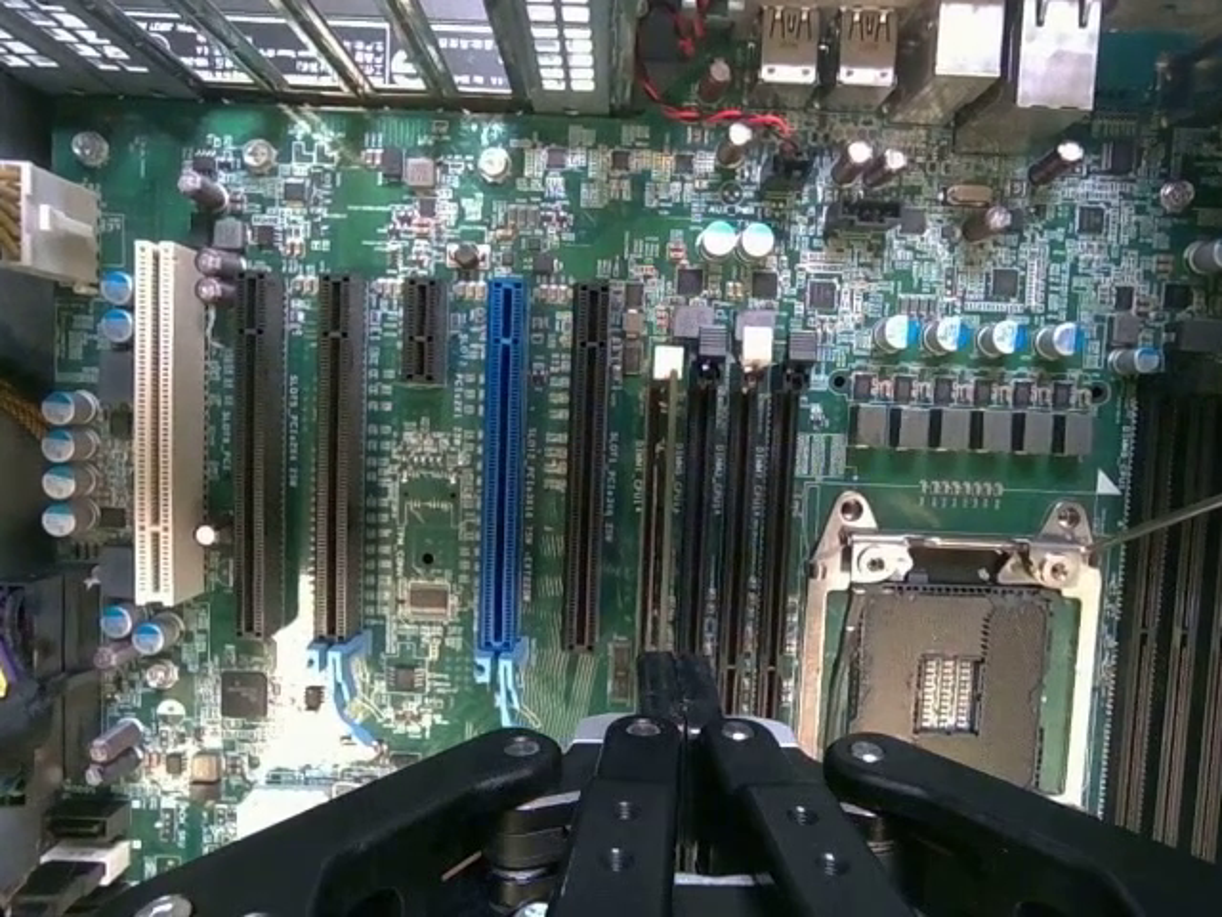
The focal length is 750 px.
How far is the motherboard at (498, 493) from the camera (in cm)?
18.7
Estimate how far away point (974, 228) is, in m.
0.181
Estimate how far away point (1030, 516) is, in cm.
19.0
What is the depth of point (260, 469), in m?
0.178
